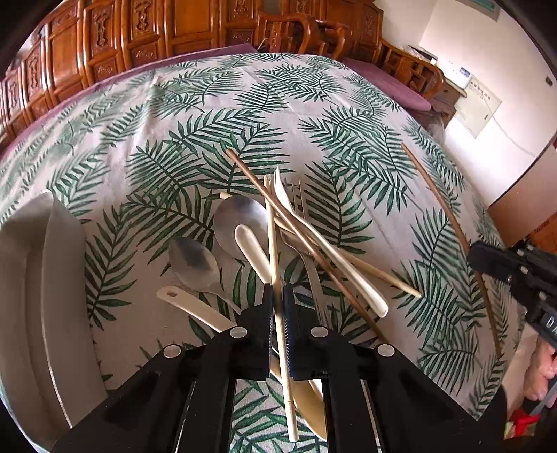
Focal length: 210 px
How far does the camera sit from the pale chopstick seen at 273,244 (millimeters)? Answer: 145 mm
How long would a straight line from the pale chopstick seen at 273,244 to pixel 97,194 be (millimeters)? Answer: 188 mm
How far away does pixel 222,333 sit from the point where this was shot (millimeters)? Answer: 79 mm
Estimate the real-world distance between pixel 151,77 and pixel 325,120. Report lengths in millimeters. Answer: 372 mm
